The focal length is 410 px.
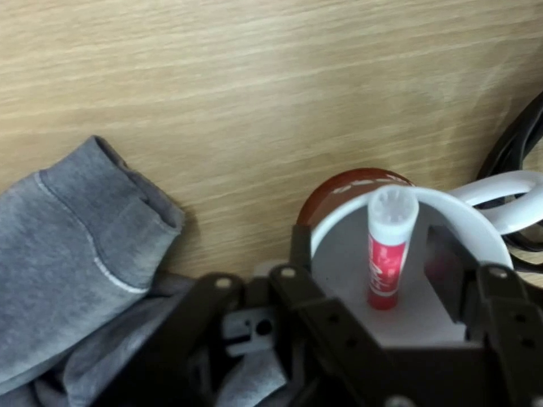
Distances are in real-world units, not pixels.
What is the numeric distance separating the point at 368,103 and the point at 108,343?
0.202 metres

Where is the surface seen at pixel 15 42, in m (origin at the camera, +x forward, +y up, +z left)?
(0.249, 0.093, 0.147)

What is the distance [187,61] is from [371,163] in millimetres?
125

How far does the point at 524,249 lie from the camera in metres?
0.242

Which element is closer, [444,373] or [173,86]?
[444,373]

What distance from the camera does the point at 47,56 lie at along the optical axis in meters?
0.249

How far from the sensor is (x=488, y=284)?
0.380 feet

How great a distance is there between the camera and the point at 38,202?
0.234 metres

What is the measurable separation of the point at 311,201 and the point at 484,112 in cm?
11.7

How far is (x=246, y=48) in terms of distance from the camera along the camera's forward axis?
24.3cm

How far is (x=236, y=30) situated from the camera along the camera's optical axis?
0.242 m

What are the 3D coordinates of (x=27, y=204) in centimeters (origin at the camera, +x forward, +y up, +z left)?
(23.3, -0.1, 13.2)

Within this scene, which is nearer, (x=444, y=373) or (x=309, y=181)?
(x=444, y=373)

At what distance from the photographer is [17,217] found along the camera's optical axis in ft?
0.762

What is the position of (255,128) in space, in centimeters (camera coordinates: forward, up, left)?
(25.2, 4.5, 0.9)

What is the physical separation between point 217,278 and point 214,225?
147mm

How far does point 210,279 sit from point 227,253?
14.8 centimetres

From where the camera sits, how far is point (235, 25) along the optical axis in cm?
24.1

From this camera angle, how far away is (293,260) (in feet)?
0.442

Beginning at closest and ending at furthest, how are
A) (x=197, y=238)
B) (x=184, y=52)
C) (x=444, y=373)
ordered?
(x=444, y=373) → (x=184, y=52) → (x=197, y=238)

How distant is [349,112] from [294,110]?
0.108 ft

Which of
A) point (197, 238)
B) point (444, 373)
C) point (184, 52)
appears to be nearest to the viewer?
point (444, 373)

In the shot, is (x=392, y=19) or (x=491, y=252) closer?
(x=491, y=252)
